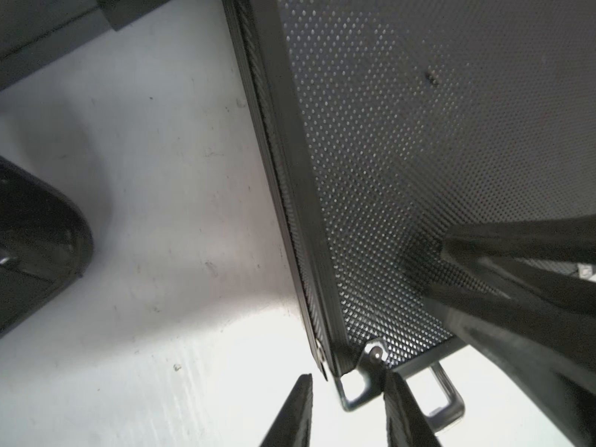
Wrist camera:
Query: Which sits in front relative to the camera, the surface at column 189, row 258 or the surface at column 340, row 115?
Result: the surface at column 340, row 115
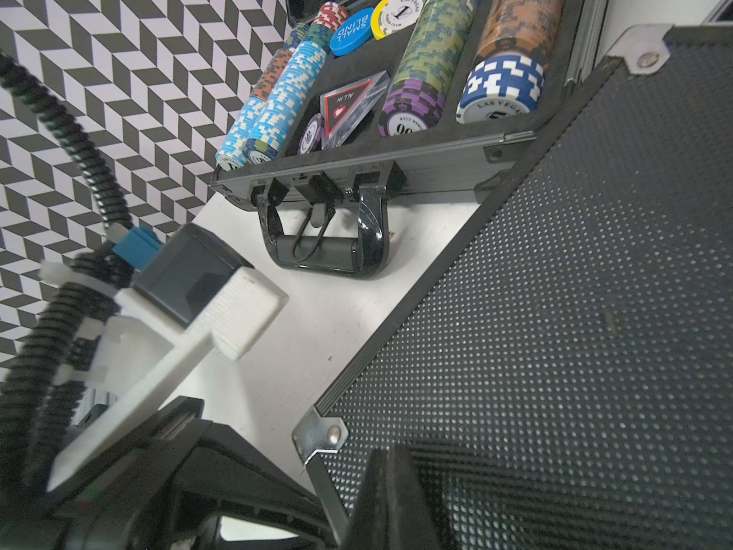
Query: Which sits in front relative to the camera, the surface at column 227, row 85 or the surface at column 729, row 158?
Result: the surface at column 729, row 158
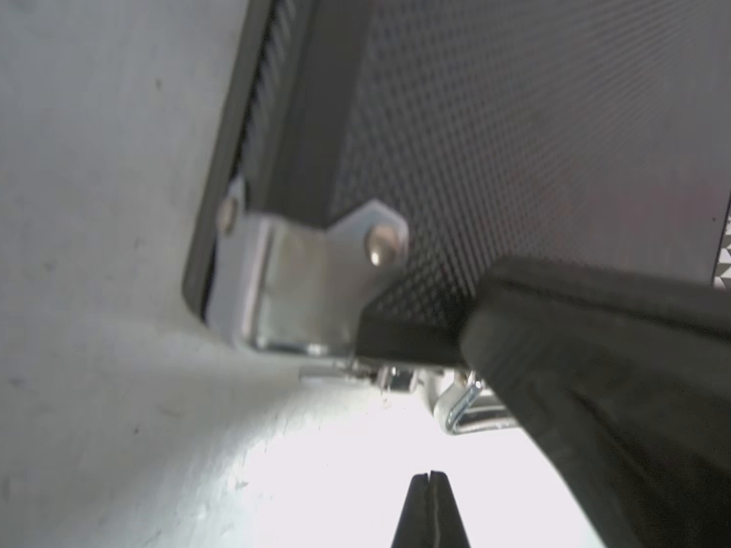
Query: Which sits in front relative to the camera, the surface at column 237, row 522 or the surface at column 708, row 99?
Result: the surface at column 237, row 522
